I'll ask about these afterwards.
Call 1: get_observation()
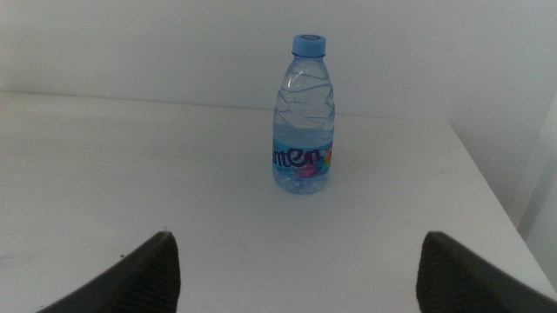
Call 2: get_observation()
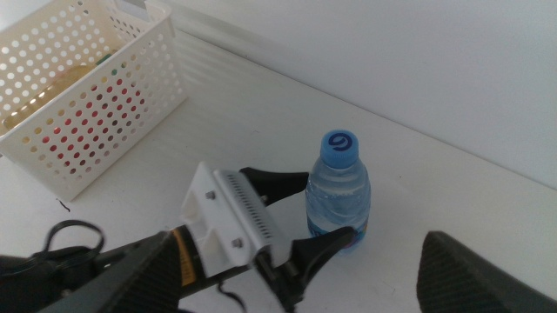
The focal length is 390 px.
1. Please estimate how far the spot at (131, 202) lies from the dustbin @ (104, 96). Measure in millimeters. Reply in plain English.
The direct distance between the spot at (131, 202) and the dustbin @ (104, 96) works out to 134 mm.
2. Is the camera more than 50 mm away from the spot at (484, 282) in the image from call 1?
Yes.
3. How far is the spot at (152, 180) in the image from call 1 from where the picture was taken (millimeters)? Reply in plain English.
Relative to the camera, the spot at (152, 180) in the image from call 1 sits at a depth of 451 mm.
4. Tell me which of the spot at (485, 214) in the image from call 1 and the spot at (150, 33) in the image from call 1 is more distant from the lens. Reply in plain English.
Out of the spot at (485, 214) in the image from call 1 and the spot at (150, 33) in the image from call 1, the one further from the camera is the spot at (150, 33) in the image from call 1.
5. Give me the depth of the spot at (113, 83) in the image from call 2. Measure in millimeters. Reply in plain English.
The distance between the camera and the spot at (113, 83) in the image from call 2 comes out to 465 mm.
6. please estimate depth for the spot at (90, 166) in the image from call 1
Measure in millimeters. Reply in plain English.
The photo places the spot at (90, 166) in the image from call 1 at a depth of 471 mm.
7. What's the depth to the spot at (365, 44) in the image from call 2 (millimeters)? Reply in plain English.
From the look of it, the spot at (365, 44) in the image from call 2 is 486 mm from the camera.
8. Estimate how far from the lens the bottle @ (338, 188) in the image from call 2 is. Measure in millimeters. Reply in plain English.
Looking through the camera, the bottle @ (338, 188) in the image from call 2 is about 346 mm away.
